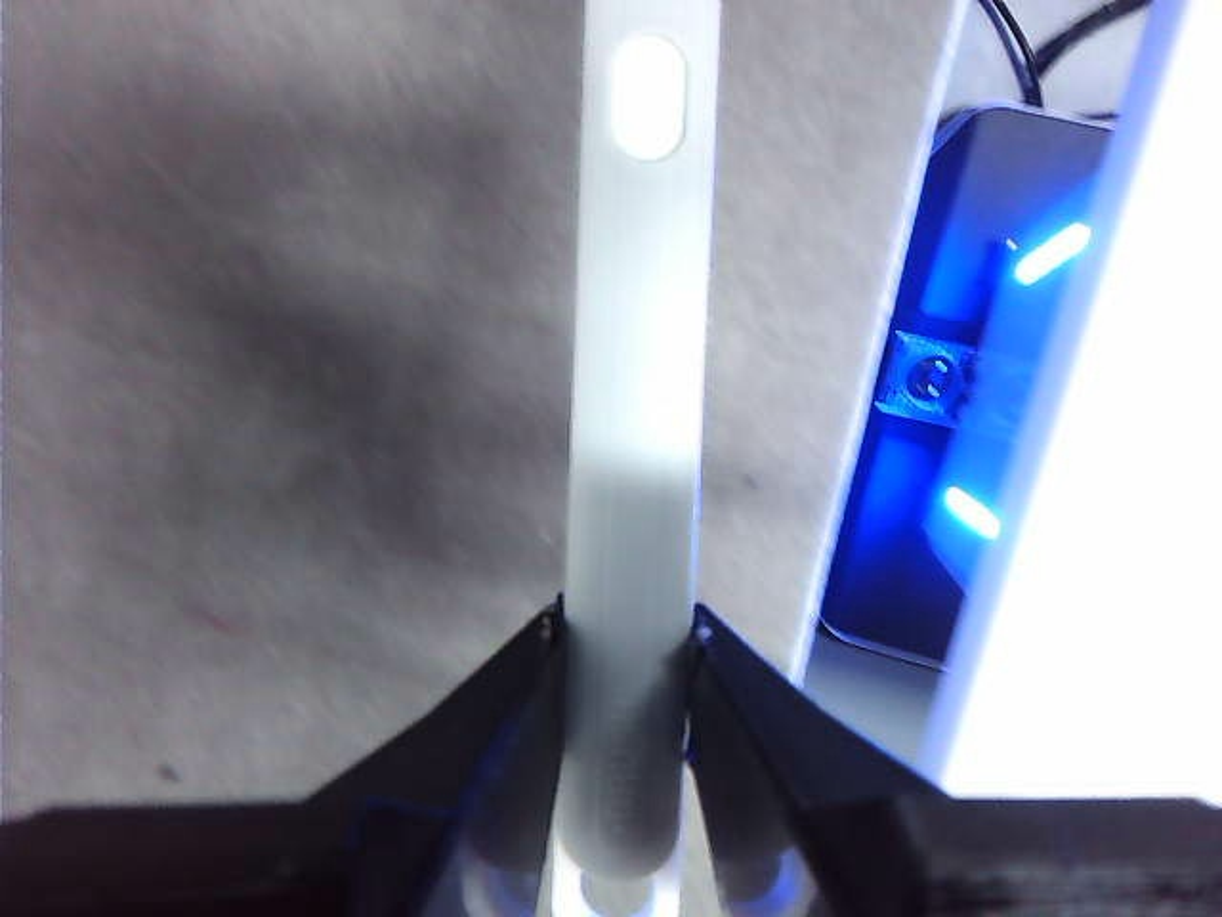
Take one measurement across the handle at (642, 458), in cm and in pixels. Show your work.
Real span ≈ 1.7 cm
Opposite edges: (572, 455), (700, 461)
Span in the image = √((700 − 572)² + (461 − 455)²) = 128 px
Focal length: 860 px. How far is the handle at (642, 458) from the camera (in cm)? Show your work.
Depth = focal length × real span ÷ span in the image = 860 × 1.7 ÷ 128 = 11.4 cm
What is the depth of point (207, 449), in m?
0.225
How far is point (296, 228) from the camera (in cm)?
21.9
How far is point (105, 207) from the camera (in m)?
0.223
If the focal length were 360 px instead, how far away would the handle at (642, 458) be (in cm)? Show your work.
Depth = focal length × real span ÷ span in the image = 360 × 1.7 ÷ 128 = 4.8 cm
